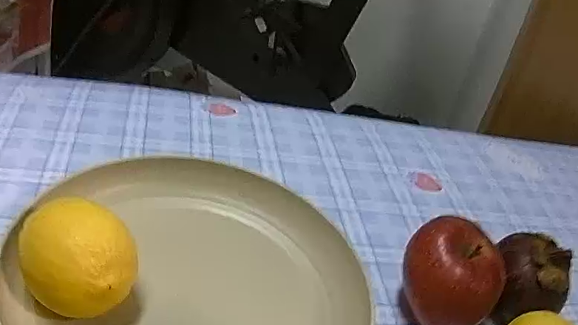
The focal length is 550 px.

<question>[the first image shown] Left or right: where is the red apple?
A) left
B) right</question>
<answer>B)</answer>
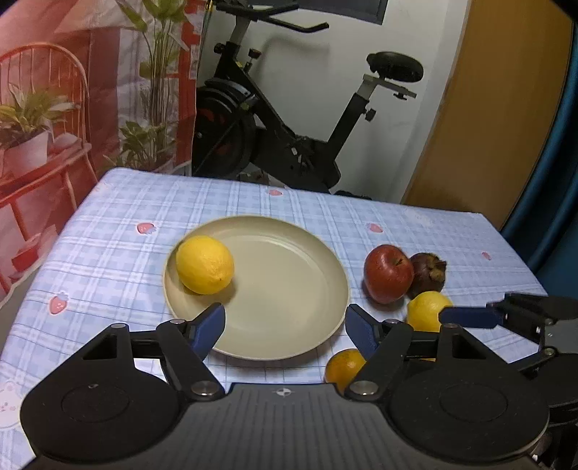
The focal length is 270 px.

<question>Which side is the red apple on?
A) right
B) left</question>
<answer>A)</answer>
